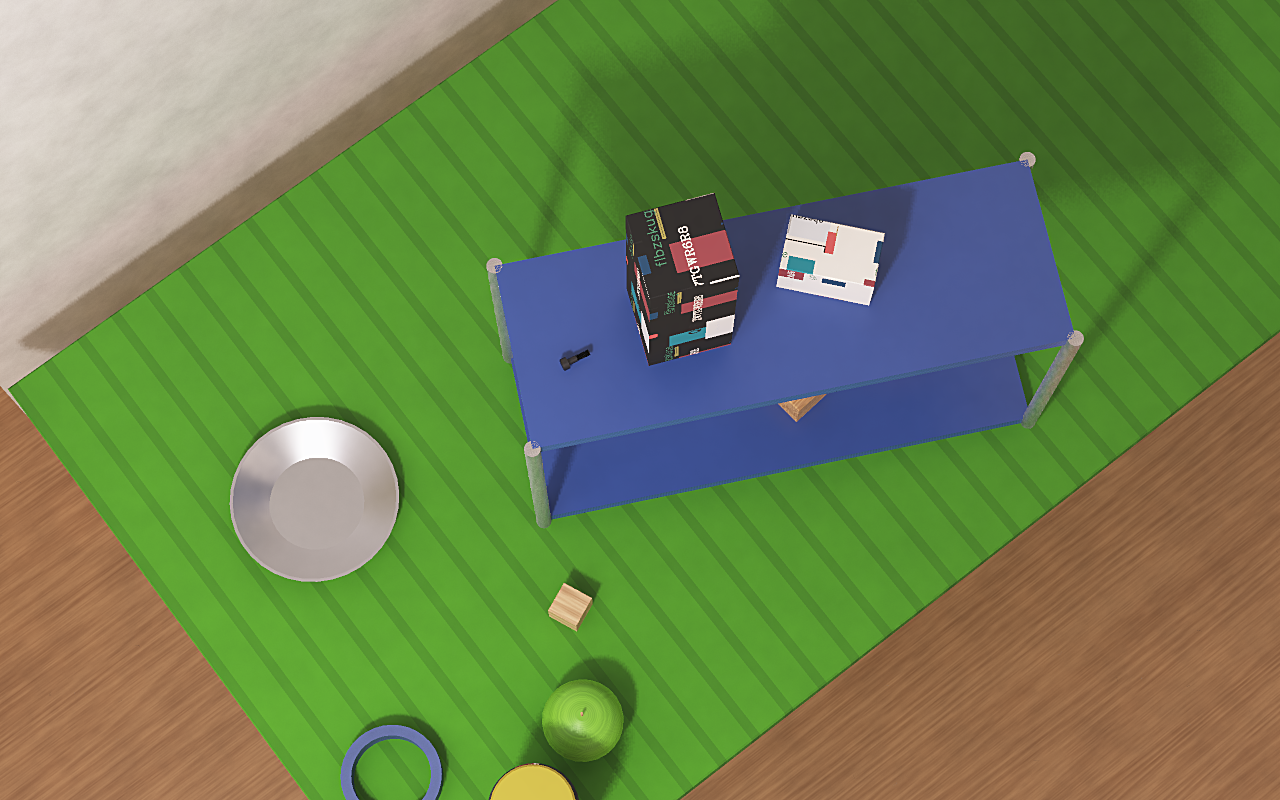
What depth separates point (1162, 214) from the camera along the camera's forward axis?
2580 millimetres

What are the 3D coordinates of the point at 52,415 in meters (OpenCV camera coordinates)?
(-0.587, 0.015, 2.522)

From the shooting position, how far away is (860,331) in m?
2.247

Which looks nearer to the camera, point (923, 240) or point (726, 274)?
point (726, 274)

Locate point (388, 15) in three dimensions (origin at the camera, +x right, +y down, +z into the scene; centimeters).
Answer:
(-25.8, -39.4, 258.8)

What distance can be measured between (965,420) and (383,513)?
0.582m

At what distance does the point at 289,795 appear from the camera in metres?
3.354

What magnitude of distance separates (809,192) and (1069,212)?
0.266m

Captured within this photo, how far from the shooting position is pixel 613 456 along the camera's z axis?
249.4 centimetres

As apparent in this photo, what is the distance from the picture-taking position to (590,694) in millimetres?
2380

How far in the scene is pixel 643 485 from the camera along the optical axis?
2486 millimetres

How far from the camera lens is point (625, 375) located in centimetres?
223.6

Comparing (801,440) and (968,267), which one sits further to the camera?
(801,440)

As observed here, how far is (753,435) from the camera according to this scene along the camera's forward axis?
250.0 centimetres

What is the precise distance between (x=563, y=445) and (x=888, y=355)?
29.9cm

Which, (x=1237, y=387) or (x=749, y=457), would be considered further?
(x=1237, y=387)

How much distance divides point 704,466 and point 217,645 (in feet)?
1.663
